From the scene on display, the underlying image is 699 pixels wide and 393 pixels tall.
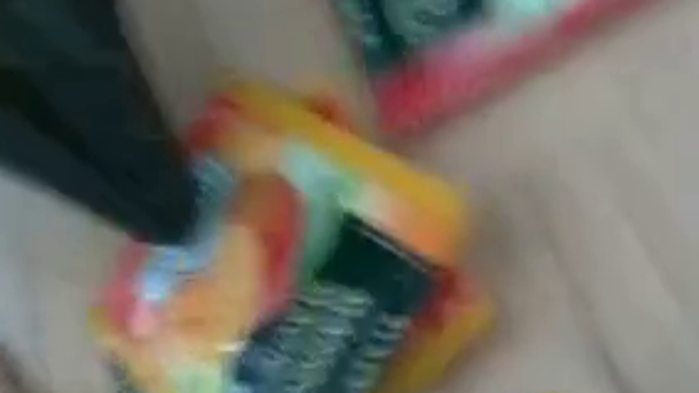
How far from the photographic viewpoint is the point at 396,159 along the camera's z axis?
0.13 meters

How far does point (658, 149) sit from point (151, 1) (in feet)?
0.40

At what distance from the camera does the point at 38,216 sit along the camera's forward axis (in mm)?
196

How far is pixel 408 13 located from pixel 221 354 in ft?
0.23

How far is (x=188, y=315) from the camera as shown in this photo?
0.15 m

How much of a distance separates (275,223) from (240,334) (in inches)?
0.81

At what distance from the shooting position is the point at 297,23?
0.541ft

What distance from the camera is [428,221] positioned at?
0.403 feet

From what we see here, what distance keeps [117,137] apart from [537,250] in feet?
0.25

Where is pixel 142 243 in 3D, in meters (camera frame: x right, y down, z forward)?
(-0.042, 0.010, 0.161)

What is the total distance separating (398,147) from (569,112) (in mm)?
30

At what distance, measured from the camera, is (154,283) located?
0.16m

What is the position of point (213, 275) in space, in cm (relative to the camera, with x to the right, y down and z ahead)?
(-2.5, 1.5, 14.7)

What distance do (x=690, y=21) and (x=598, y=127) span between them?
0.065 feet

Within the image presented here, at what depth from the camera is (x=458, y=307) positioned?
0.410 ft

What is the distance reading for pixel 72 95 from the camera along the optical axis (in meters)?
0.14

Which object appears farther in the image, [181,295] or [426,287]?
[181,295]

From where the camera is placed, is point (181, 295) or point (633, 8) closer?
point (633, 8)

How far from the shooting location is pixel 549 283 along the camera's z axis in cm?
12.4

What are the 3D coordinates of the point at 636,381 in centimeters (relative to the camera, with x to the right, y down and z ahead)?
(4.2, 2.7, 11.4)

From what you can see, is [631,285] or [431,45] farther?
[431,45]
